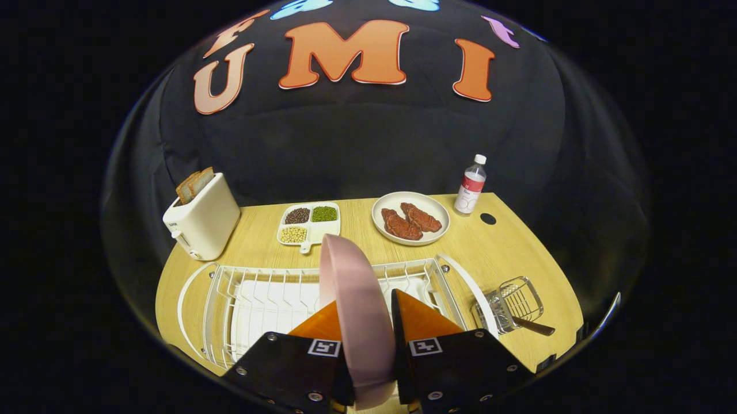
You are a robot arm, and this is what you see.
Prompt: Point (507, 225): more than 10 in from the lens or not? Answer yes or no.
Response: Yes.

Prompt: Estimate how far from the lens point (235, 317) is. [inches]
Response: Point (235, 317) sits about 9 in away.

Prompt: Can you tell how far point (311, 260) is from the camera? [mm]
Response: About 367 mm from the camera.

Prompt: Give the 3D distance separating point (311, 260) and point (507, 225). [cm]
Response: They're about 55 cm apart.

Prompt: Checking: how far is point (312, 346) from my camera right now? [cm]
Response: About 6 cm.

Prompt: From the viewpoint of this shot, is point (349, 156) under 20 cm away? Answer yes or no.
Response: No.

